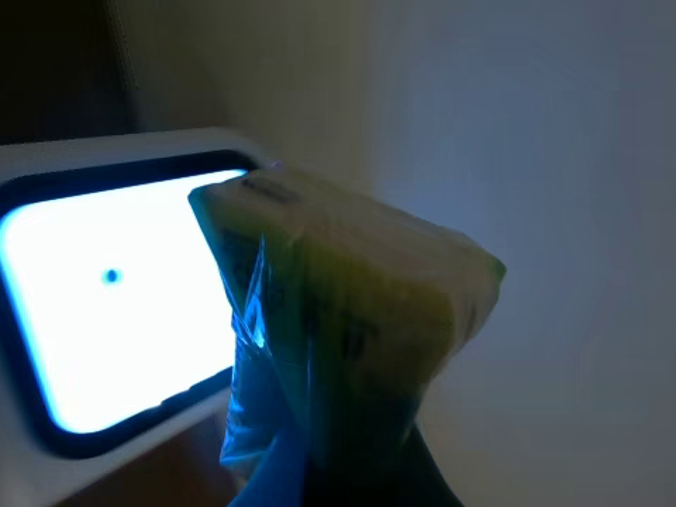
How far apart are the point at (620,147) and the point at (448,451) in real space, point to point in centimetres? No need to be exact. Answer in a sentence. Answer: They're about 15 centimetres apart.
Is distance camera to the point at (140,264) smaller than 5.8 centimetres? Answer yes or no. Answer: No
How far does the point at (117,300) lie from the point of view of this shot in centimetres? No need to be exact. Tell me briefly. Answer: 13 centimetres or so.
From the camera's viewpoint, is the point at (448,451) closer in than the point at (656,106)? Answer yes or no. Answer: No
